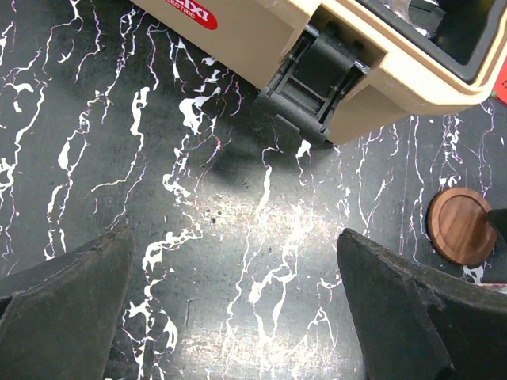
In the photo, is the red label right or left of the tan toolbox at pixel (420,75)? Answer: Left.
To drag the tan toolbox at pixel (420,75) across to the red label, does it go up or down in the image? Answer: Up.
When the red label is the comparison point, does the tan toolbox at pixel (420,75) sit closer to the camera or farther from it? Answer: Closer.
